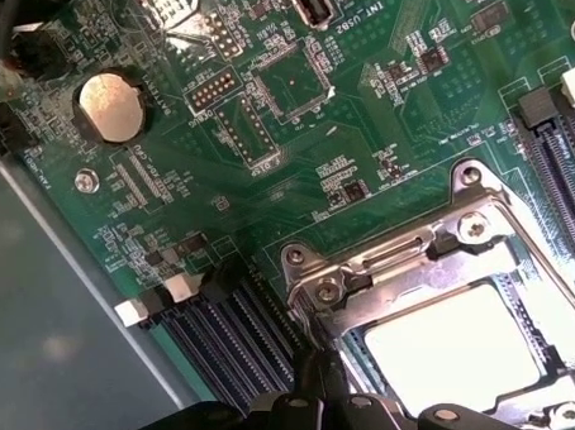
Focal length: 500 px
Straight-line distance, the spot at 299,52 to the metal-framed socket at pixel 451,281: 3.0 inches.
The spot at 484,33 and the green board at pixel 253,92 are 2.4 inches apart.
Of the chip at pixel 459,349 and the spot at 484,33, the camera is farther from the chip at pixel 459,349.
